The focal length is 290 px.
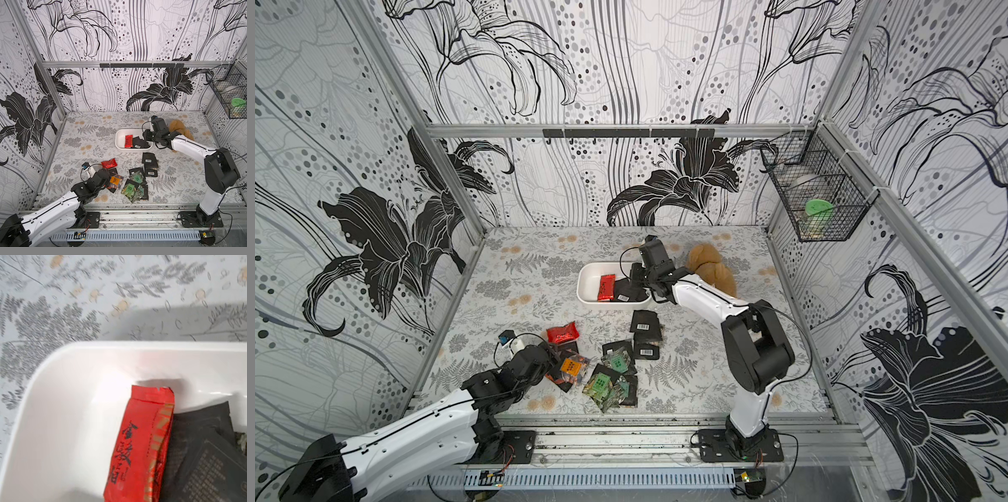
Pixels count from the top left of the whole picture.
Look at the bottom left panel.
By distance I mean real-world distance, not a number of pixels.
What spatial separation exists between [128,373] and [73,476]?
10.5cm

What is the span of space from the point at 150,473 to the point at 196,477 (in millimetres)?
36

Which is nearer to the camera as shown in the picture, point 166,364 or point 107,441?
point 166,364

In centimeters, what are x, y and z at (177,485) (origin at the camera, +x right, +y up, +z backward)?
(4.0, -7.4, -21.1)

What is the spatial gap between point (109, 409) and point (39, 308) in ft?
0.60

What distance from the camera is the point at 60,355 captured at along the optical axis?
0.26 metres

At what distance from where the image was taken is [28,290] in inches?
16.96

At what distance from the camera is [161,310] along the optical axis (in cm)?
29.1

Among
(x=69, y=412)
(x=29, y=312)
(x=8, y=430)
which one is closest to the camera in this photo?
(x=69, y=412)

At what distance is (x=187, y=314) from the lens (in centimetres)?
27.2

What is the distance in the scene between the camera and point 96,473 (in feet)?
0.93

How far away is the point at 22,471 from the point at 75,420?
58 millimetres

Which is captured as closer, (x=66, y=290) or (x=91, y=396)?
(x=91, y=396)

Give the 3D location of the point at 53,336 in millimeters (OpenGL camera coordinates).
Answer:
(-76, 45, -375)

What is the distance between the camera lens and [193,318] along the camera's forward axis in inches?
10.52

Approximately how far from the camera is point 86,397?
29.4 cm

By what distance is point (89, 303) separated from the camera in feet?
1.17
